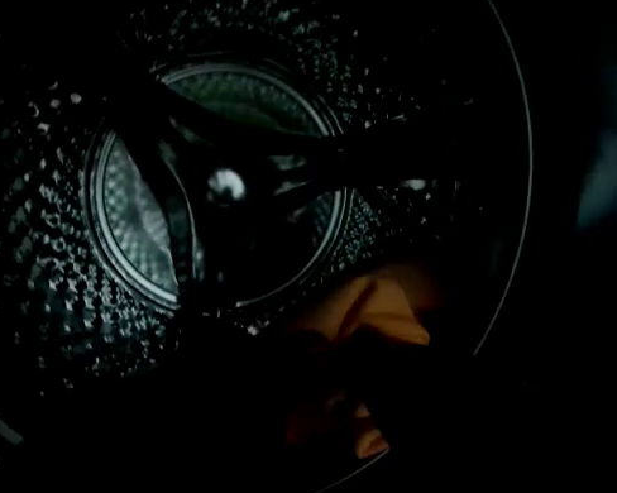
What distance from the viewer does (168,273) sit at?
32.2 cm

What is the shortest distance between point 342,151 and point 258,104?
19.1cm

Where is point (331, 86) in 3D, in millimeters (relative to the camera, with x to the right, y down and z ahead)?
(34, -280, 272)

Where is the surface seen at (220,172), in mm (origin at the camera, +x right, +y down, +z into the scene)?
(-172, -141, 343)

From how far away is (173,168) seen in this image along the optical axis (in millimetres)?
277

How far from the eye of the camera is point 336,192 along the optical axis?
410 mm

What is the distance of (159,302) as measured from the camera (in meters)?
0.323

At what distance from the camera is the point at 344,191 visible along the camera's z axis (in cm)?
40.8

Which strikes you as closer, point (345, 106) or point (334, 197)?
point (345, 106)

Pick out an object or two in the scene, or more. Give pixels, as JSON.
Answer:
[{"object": "orange garment", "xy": [363, 315]}, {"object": "drum", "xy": [47, 239]}]

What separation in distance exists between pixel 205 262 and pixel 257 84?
356 millimetres

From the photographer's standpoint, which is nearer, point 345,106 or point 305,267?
point 345,106

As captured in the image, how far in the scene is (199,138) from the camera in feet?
0.964

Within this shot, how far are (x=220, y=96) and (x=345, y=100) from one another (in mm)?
225

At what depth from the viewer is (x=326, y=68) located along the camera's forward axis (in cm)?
24.3

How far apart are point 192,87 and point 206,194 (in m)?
0.197

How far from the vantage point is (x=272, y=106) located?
321 millimetres
